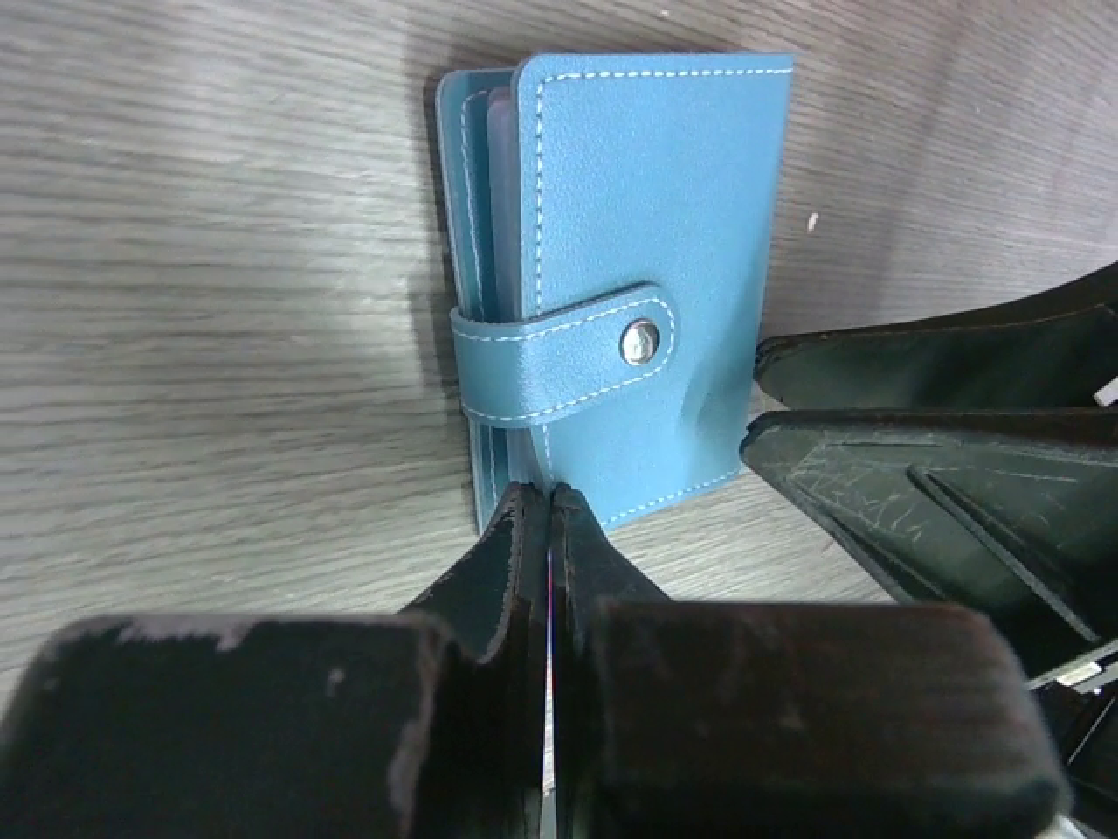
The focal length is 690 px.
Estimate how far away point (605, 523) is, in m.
0.161
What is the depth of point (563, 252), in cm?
12.3
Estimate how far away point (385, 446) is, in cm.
14.2
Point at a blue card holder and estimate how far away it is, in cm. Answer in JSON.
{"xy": [612, 179], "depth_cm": 12.2}
